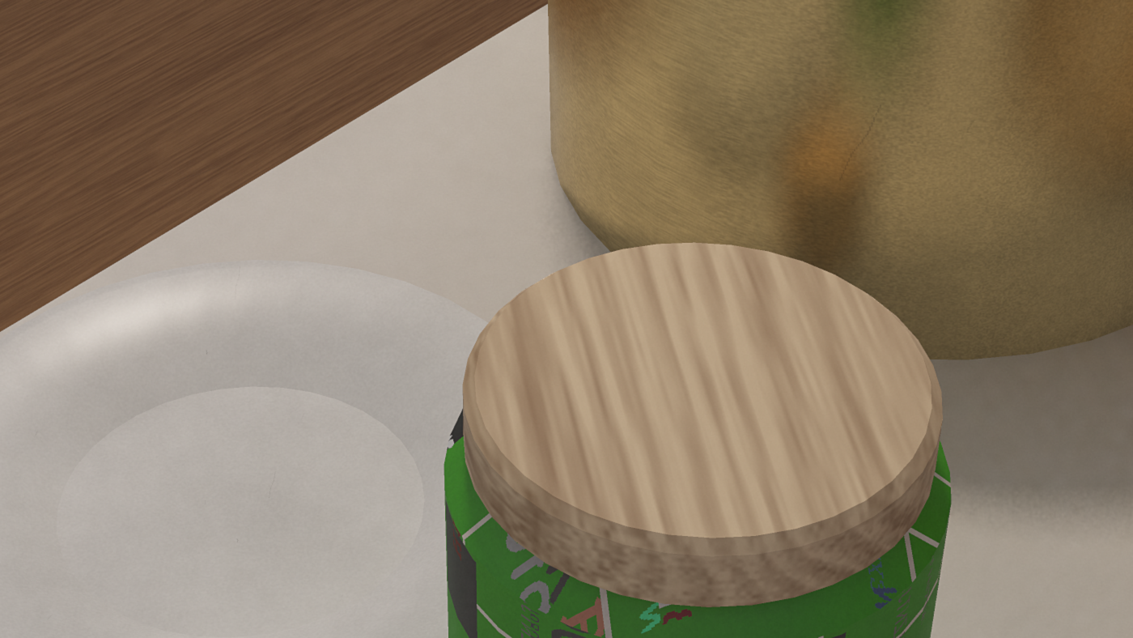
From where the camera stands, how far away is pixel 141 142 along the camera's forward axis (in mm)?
2113

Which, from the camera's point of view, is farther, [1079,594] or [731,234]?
[731,234]

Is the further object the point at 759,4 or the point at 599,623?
the point at 759,4

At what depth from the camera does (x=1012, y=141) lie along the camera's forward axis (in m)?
0.54

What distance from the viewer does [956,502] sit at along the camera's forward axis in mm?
546

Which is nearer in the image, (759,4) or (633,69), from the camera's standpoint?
(759,4)

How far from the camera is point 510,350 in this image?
397mm

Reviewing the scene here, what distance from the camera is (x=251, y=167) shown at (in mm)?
2085

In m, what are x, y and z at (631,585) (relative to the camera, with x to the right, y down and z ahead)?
(0.010, 0.042, 0.368)

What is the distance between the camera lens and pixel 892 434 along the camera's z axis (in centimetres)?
38.1

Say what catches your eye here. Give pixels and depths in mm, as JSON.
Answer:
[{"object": "jar", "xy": [695, 457], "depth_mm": 376}]

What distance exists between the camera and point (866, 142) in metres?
0.55

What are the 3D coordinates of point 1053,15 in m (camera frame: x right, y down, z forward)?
(0.108, -0.067, 0.523)

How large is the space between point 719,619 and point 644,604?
0.040 feet

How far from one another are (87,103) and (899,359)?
1.84 meters

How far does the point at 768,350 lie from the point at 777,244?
0.587 feet

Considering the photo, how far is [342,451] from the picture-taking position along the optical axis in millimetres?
551

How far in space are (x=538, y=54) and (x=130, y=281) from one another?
6.59 inches
